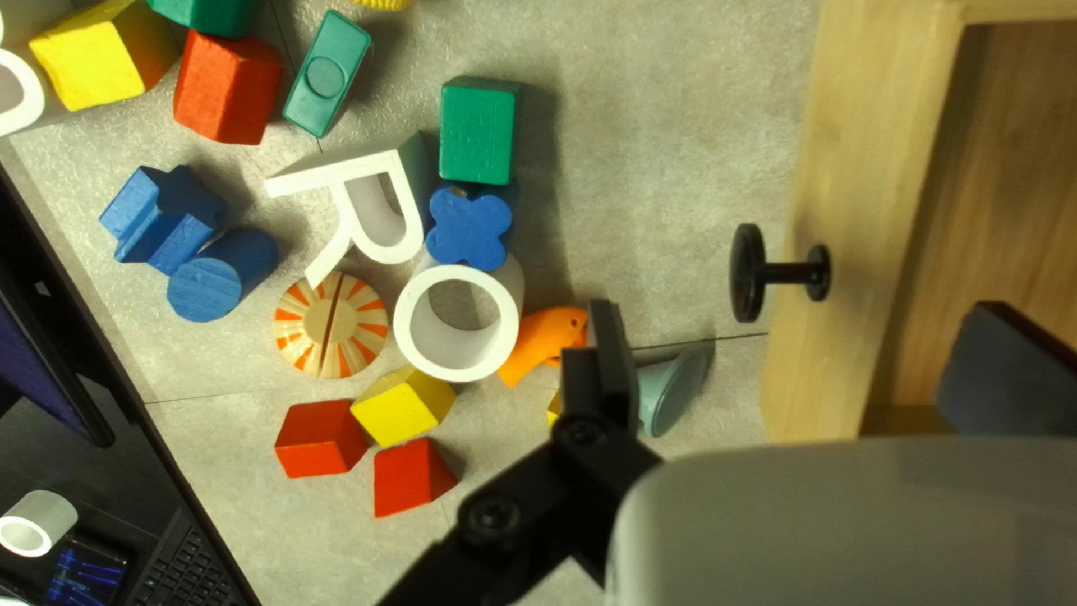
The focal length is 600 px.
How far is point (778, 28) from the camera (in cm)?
26.1
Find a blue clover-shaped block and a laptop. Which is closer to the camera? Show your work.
Blue clover-shaped block: pixel (469, 207), depth ≈ 26.5 cm
Laptop: pixel (140, 556), depth ≈ 74.0 cm
Comparison: 26.5 < 74.0
Answer: blue clover-shaped block
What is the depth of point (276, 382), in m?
0.368
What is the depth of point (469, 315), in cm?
33.7
